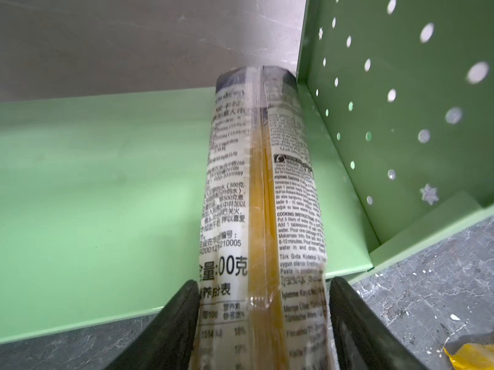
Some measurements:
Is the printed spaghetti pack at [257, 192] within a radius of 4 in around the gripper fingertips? Yes.
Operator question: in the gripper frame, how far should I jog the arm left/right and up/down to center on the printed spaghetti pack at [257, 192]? Left 0.2 in, up 1.1 in.
